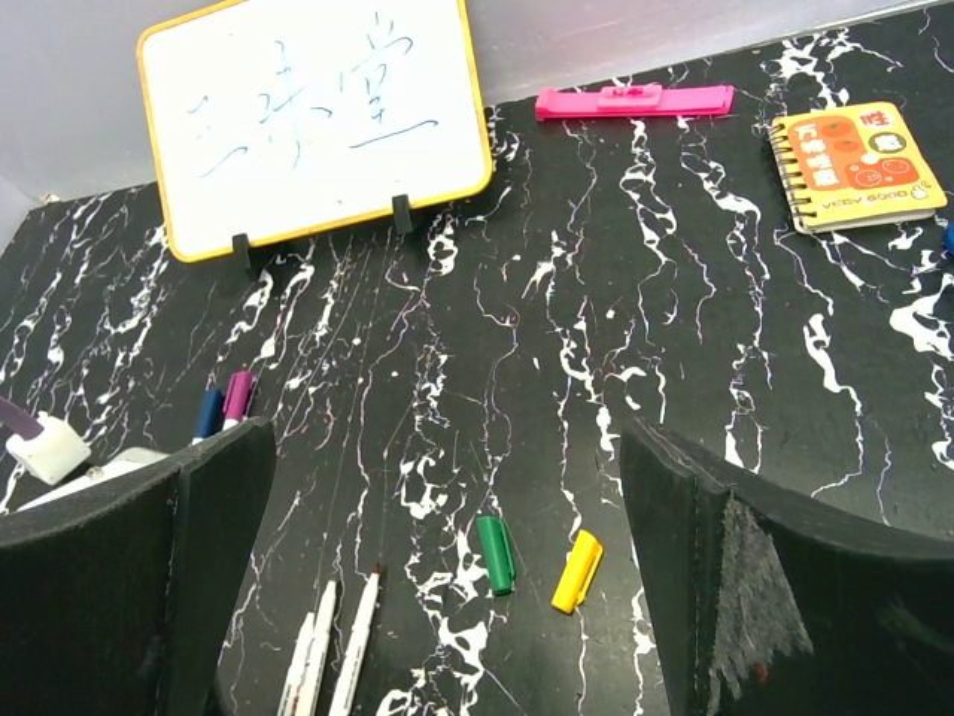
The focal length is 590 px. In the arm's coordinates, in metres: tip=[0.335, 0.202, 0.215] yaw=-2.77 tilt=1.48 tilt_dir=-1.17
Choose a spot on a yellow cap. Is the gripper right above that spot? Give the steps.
Yellow cap: pixel (588, 551)
Spot straight below the gripper: (577, 592)
Offset right in the picture ≈ 0.009 m
Offset up in the picture ≈ 0.019 m
Picture right, in the arm's axes = (cos(yaw), sin(yaw)) = (cos(-2.77), sin(-2.77)) = (-0.932, -0.363)
Picture up, in the arm's axes = (-sin(yaw), cos(yaw)) = (0.363, -0.932)
Move = offset right × picture right + offset up × picture up = 0.009 × (-0.932, -0.363) + 0.019 × (0.363, -0.932) = (-0.001, -0.021) m
Goal = tip + move = (0.335, 0.202) + (-0.001, -0.021) = (0.334, 0.181) m
Distance to move = √((-0.001)² + (-0.021)²) = 0.021 m
Lined up (within 0.02 m)? 0.021 ≥ 0.02, so no
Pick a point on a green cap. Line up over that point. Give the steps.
Green cap: pixel (495, 537)
Spot straight below the gripper: (577, 592)
Offset right in the picture ≈ -0.042 m
Offset up in the picture ≈ 0.032 m
Picture right, in the arm's axes = (cos(yaw), sin(yaw)) = (cos(-2.77), sin(-2.77)) = (-0.932, -0.363)
Picture up, in the arm's axes = (-sin(yaw), cos(yaw)) = (0.363, -0.932)
Move = offset right × picture right + offset up × picture up = -0.042 × (-0.932, -0.363) + 0.032 × (0.363, -0.932) = (0.051, -0.015) m
Goal = tip + move = (0.335, 0.202) + (0.051, -0.015) = (0.386, 0.187) m
Distance to move = √(0.051² + (-0.015)²) = 0.053 m
Already lined up (within 0.02 m)? 0.053 ≥ 0.02, so no
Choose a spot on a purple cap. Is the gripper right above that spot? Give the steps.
Purple cap: pixel (240, 384)
Spot straight below the gripper: (577, 592)
Offset right in the picture ≈ -0.236 m
Offset up in the picture ≈ 0.169 m
Picture right, in the arm's axes = (cos(yaw), sin(yaw)) = (cos(-2.77), sin(-2.77)) = (-0.932, -0.363)
Picture up, in the arm's axes = (-sin(yaw), cos(yaw)) = (0.363, -0.932)
Move = offset right × picture right + offset up × picture up = -0.236 × (-0.932, -0.363) + 0.169 × (0.363, -0.932) = (0.281, -0.072) m
Goal = tip + move = (0.335, 0.202) + (0.281, -0.072) = (0.616, 0.130) m
Distance to move = √(0.281² + (-0.072)²) = 0.290 m
Lined up (within 0.02 m)? 0.290 ≥ 0.02, so no
